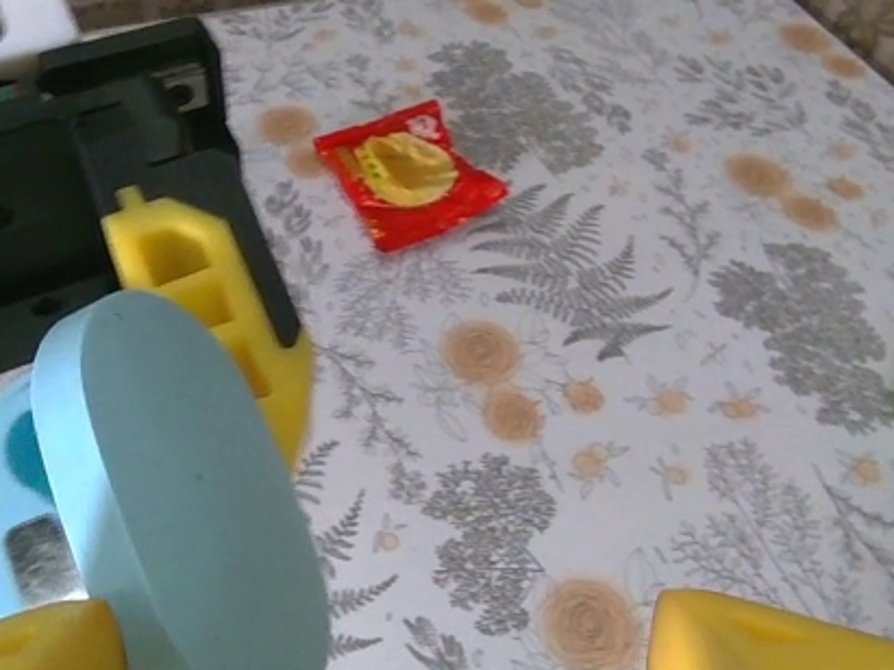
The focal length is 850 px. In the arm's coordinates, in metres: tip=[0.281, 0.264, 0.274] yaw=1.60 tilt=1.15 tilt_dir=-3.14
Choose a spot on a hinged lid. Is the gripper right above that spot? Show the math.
Hinged lid: pixel (185, 512)
Where the gripper would land: below the image
Error right in the image ≈ -0.025 m
Error up in the image ≈ 0.016 m
Image right, in the arm's axes = (cos(yaw), sin(yaw)) = (cos(1.60), sin(1.60)) = (-0.029, 1.000)
Image up, in the arm's axes = (-sin(yaw), cos(yaw)) = (-1.000, -0.029)
Move = error right × image right + error up × image up = -0.025 × (-0.029, 1.000) + 0.016 × (-1.000, -0.029) = (-0.015, -0.025) m
Target = tip + move = (0.281, 0.264) + (-0.015, -0.025) = (0.266, 0.239) m
Length of the move = √((-0.015)² + (-0.025)²) = 0.029 m
Lined up (within 0.02 m)? 0.029 ≥ 0.02, so no
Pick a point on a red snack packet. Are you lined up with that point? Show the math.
Red snack packet: pixel (412, 172)
Where the gripper would land: below the image
Error right in the image ≈ 0.038 m
Error up in the image ≈ 0.362 m
Image right, in the arm's axes = (cos(yaw), sin(yaw)) = (cos(1.60), sin(1.60)) = (-0.029, 1.000)
Image up, in the arm's axes = (-sin(yaw), cos(yaw)) = (-1.000, -0.029)
Move = error right × image right + error up × image up = 0.038 × (-0.029, 1.000) + 0.362 × (-1.000, -0.029) = (-0.363, 0.028) m
Target = tip + move = (0.281, 0.264) + (-0.363, 0.028) = (-0.082, 0.292) m
Length of the move = √((-0.363)² + 0.028²) = 0.364 m
Lined up (within 0.02 m)? 0.364 ≥ 0.02, so no
